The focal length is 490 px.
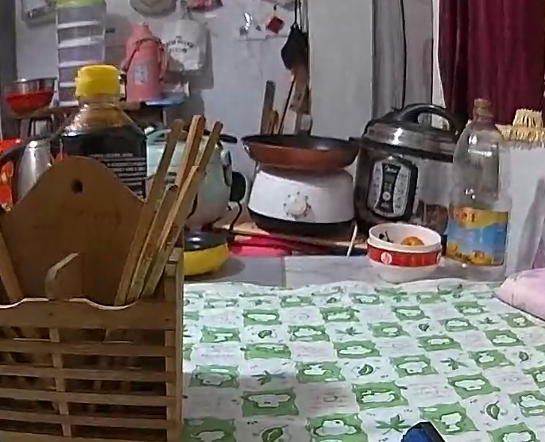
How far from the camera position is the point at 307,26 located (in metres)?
2.313

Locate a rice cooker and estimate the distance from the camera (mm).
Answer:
(407, 166), 948 mm

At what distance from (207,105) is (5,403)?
236.3 centimetres

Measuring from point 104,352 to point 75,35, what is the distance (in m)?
2.164

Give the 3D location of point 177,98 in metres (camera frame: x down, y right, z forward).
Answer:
(-0.594, -0.435, 2.251)

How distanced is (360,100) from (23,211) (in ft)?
7.155

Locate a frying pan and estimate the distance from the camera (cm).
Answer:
(299, 151), 92.7 cm

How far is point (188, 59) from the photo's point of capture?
7.629 feet

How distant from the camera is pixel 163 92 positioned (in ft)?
7.326

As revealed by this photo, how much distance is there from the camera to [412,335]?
514 mm

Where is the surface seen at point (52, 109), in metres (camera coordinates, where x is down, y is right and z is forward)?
(-0.545, -0.993, 2.070)

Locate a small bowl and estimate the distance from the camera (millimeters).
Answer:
[403, 245], 705 millimeters

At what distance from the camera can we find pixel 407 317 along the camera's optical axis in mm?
569

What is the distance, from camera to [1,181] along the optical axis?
1.037 m

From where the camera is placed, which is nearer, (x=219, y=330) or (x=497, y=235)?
(x=219, y=330)

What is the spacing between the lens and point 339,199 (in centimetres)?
98.7

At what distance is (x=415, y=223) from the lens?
0.970 m

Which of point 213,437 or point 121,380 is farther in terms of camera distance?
point 213,437

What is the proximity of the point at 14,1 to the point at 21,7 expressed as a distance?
64 mm

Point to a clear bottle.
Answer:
(478, 198)

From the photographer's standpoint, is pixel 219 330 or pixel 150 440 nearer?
pixel 150 440
